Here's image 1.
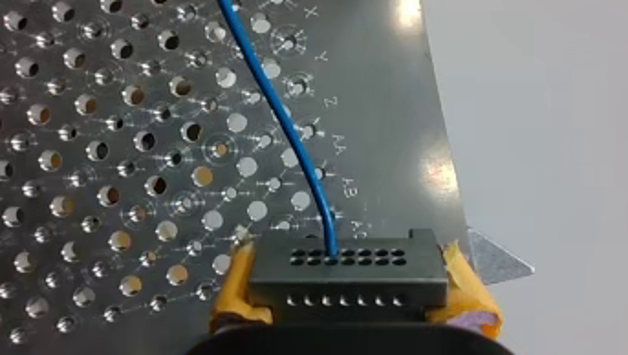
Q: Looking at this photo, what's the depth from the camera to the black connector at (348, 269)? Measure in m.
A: I'd estimate 0.123 metres.
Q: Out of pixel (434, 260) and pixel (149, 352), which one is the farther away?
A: That's pixel (149, 352).
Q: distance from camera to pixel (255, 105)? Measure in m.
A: About 0.246 metres from the camera.
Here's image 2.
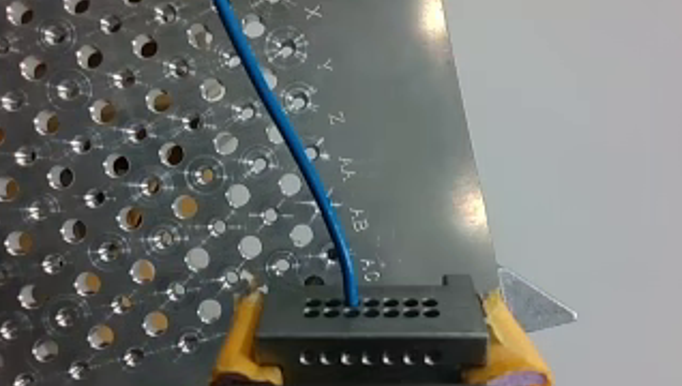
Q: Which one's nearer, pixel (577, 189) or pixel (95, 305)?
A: Should be pixel (95, 305).
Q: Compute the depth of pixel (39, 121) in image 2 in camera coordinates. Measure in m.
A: Its depth is about 0.241 metres.
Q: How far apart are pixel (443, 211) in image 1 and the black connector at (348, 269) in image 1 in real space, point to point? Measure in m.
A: That's roughly 0.139 metres.
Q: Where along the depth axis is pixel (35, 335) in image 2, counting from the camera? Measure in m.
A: Depth: 0.238 metres.
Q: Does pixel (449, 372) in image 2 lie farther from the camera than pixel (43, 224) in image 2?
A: no
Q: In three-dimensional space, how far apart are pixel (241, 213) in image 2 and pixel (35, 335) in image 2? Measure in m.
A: Estimated: 0.087 metres.
